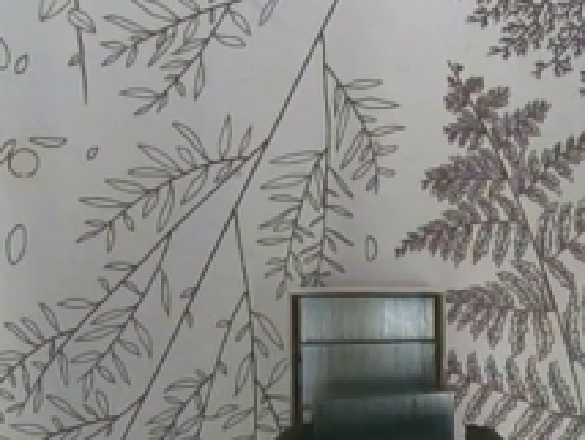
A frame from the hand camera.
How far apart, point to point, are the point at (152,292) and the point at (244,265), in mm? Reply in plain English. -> Somewhere around 19 mm.
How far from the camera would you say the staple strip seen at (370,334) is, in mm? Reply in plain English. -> It's roughly 163 mm from the lens.
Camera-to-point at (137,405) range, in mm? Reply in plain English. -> It's roughly 169 mm from the lens.
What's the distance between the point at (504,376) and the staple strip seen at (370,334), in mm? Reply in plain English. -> About 29 mm.
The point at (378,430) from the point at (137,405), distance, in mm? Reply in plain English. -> 51 mm
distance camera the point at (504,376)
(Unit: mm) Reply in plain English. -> About 163 mm from the camera.
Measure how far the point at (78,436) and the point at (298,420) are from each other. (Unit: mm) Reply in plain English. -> They're about 45 mm apart.
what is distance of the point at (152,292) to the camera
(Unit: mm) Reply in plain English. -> The camera is 172 mm from the point at (152,292).
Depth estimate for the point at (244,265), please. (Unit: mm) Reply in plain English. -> About 171 mm.
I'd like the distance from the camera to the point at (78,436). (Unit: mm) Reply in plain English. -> It's 169 mm away.
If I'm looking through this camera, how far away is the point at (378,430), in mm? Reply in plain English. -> 151 mm, roughly.
